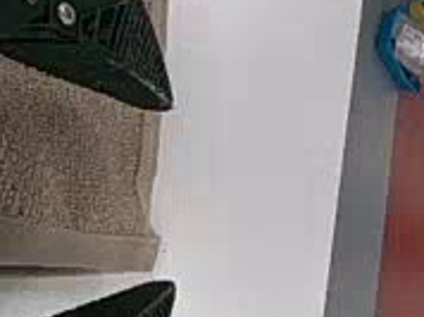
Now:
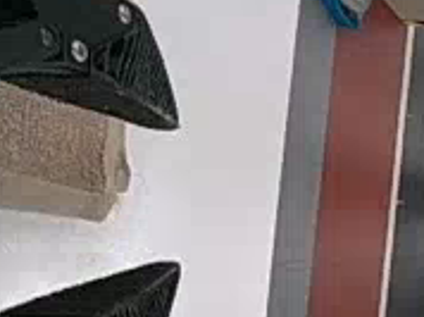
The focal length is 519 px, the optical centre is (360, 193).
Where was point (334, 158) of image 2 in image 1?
[395, 221]
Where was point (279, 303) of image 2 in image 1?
out of view
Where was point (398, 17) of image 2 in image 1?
out of view
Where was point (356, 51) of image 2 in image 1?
[417, 113]
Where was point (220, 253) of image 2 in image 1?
out of view
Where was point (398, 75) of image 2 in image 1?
out of view
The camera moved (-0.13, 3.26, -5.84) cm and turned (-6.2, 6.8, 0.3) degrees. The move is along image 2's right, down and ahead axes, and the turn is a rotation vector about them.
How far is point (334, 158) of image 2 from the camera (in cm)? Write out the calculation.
Match in image 1: (395, 221)
Lens distortion: small
Without the rotation = (395, 221) rotated by (6.2, -6.8, -0.3) degrees = (333, 165)
Parallax in y = 165 - 158 = 7 px, too small to triangulate
Estimated depth ≈ 230.0 cm
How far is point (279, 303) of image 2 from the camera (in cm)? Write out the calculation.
Match in image 1: out of view, so can't triangulate
Estimated depth ≈ 197.7 cm
